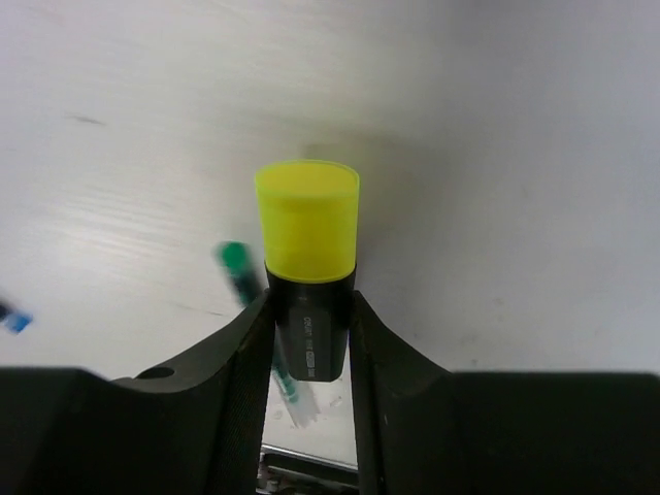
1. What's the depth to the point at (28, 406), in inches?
1.3 inches
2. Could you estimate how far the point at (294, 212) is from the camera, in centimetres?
9.8 centimetres
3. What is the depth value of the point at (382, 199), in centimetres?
12.8 centimetres
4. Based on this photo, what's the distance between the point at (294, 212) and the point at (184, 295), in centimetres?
10.9 centimetres
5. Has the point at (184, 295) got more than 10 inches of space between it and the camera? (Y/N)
N
